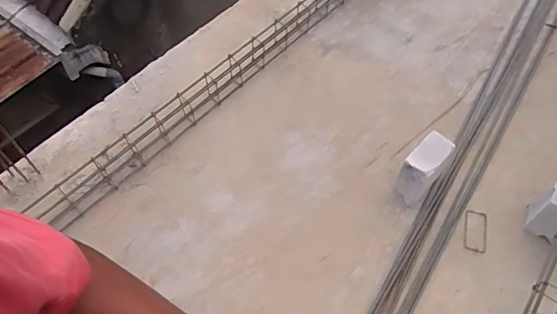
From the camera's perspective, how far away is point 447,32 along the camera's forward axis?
242.3 cm

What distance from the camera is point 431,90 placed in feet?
6.941

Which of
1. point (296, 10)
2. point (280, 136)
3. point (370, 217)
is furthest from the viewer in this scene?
point (296, 10)

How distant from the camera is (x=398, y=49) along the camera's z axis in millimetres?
2292

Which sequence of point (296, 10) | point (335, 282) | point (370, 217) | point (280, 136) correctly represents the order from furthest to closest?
1. point (296, 10)
2. point (280, 136)
3. point (370, 217)
4. point (335, 282)

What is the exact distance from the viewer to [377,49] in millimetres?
2286

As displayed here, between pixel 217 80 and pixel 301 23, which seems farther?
pixel 301 23

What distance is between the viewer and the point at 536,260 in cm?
166.0

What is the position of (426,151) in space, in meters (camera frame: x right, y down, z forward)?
(0.532, -0.020, 1.606)

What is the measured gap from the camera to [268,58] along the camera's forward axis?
224.6 cm

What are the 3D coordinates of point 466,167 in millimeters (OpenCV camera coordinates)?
(789, 46, 1869)

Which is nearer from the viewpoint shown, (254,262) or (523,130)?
(254,262)

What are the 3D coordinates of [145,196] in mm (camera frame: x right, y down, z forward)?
(-539, 161, 1841)

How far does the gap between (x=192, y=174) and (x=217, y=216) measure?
240 millimetres

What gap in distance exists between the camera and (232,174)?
74.40 inches

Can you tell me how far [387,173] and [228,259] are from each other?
74.3 cm

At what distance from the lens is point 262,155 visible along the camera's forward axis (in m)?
1.933

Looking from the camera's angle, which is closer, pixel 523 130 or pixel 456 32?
pixel 523 130

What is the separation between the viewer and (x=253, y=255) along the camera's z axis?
166.5cm

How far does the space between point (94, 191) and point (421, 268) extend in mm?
1302

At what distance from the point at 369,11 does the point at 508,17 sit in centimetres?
79.0

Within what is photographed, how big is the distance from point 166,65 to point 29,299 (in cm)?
207.6

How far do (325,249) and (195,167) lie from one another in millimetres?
655
